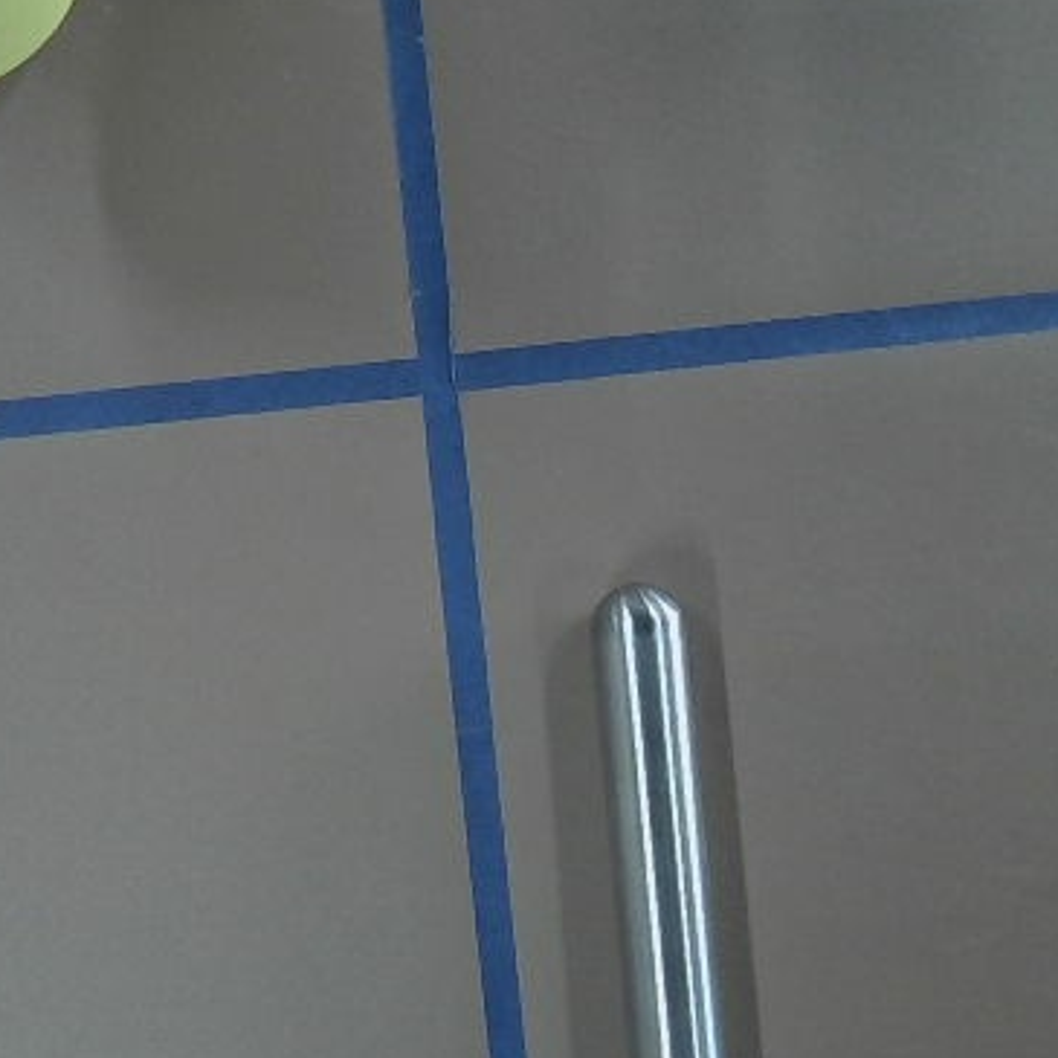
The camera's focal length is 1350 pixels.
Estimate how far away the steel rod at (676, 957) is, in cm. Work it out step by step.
True size ~ 2.4 cm
Endpoints: (625, 961), (718, 954)
Size in the image = sqrt((718 - 625)**2 + (961 - 954)**2) = 93 px
Depth = focal length * true size / size in the image = 1350 * 2.4 / 93 = 34.8 cm
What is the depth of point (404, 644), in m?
0.35
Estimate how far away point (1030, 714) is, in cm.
35.6
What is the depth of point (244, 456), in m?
0.35
